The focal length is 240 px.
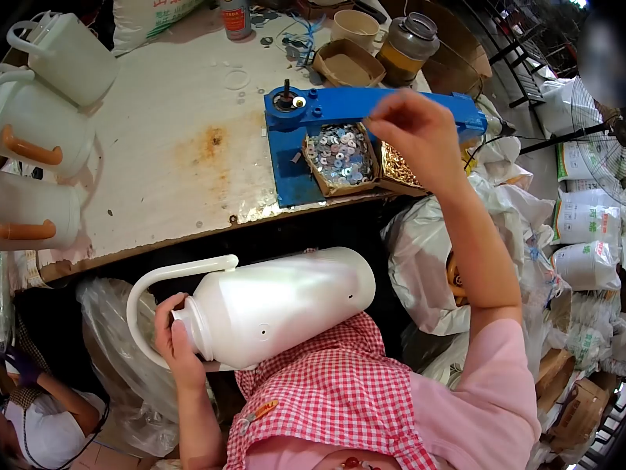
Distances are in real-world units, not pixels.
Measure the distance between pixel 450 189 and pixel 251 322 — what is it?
28.5 centimetres

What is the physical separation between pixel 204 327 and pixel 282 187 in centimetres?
26.4

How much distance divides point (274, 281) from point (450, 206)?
25.3 centimetres

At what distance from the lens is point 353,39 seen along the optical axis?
0.419m

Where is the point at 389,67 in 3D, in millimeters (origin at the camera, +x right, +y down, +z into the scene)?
(175, -377, 426)

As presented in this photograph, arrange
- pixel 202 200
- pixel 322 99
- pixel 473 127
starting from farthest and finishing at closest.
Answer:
pixel 202 200, pixel 473 127, pixel 322 99

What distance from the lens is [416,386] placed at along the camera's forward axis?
0.723ft

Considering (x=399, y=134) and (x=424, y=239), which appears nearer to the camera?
(x=399, y=134)

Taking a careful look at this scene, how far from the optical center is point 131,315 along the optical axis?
0.944 ft

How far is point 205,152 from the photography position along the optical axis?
416 mm

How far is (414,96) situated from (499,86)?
246.0 cm

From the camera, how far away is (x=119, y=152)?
0.389 meters

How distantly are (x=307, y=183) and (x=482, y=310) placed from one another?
14.34 inches

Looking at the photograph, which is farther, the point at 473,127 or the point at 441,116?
the point at 473,127

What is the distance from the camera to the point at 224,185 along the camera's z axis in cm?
41.9

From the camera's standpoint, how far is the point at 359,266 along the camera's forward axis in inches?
16.99

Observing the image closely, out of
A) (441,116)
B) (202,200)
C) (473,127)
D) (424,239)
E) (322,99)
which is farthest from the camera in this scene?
(424,239)

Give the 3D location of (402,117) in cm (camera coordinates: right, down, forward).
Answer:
(10.7, -14.1, 24.8)

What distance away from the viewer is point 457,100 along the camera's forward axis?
30.3 cm

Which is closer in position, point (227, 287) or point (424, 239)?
point (227, 287)

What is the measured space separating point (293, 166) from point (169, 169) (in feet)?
0.821

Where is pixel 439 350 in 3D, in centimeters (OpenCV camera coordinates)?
(38.2, 34.2, 59.0)

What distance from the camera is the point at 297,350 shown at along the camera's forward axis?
0.415m
